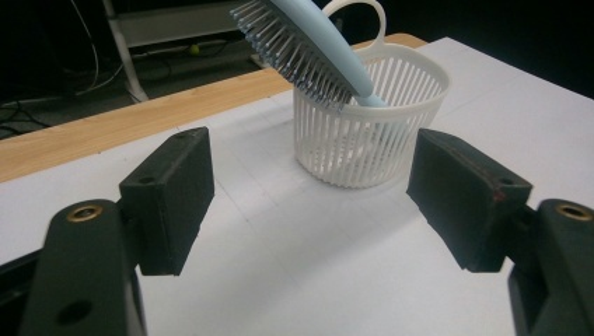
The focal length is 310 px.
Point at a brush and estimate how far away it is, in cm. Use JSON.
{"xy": [293, 37], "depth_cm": 17.4}
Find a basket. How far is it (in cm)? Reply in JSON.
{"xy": [355, 142], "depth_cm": 24.1}
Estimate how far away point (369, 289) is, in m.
0.219
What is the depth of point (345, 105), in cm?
21.8
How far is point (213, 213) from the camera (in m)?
0.256
